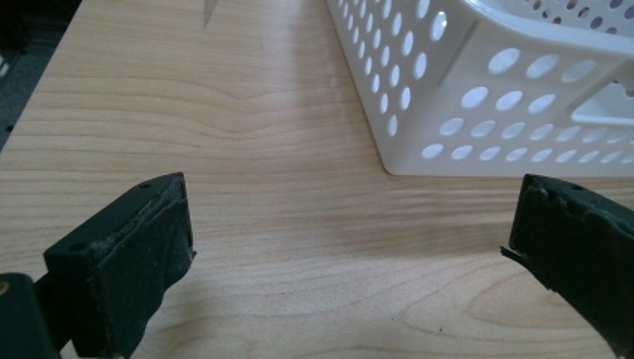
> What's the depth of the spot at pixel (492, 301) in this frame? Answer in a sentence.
The distance from the camera to the spot at pixel (492, 301) is 12.7 cm.
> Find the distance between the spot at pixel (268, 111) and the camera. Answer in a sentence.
The spot at pixel (268, 111) is at a depth of 16.7 cm.
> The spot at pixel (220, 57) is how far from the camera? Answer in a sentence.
From where the picture was taken, the spot at pixel (220, 57) is about 18.6 cm away.
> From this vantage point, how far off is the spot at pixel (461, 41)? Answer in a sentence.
The spot at pixel (461, 41) appears at a camera distance of 9.6 cm.
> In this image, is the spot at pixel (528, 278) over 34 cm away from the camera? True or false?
false
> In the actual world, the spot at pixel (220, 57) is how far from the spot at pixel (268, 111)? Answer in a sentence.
As the crow flies, the spot at pixel (220, 57) to the spot at pixel (268, 111) is 5.0 cm.
